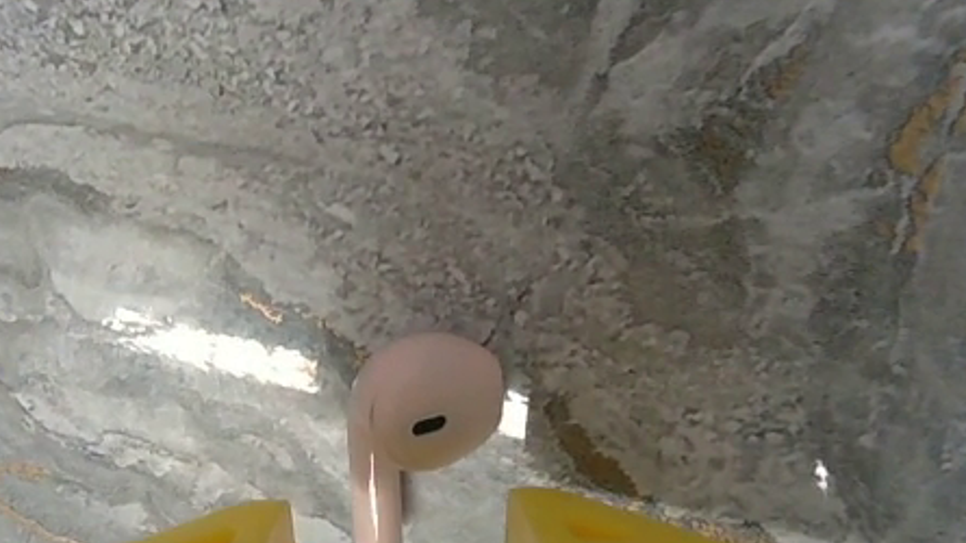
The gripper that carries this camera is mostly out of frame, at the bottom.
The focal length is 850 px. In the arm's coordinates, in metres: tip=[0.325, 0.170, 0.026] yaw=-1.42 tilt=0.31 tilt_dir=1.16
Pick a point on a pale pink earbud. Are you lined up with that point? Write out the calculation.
Pale pink earbud: at (426, 396)
Where the gripper would land: (421, 478)
Gap right in the picture ≈ 0.002 m
Gap up in the picture ≈ 0.014 m
Picture right, in the arm's axes = (cos(yaw), sin(yaw)) = (cos(-1.42), sin(-1.42)) = (0.150, -0.989)
Picture up, in the arm's axes = (-sin(yaw), cos(yaw)) = (0.989, 0.150)
Move = gap right × picture right + gap up × picture up = 0.002 × (0.150, -0.989) + 0.014 × (0.989, 0.150) = (0.014, 0.000) m
Goal = tip + move = (0.325, 0.170) + (0.014, 0.000) = (0.339, 0.170) m
Length of the move = √(0.014² + 0.000²) = 0.014 m
Lined up (within 0.02 m)? 0.014 < 0.02, so yes
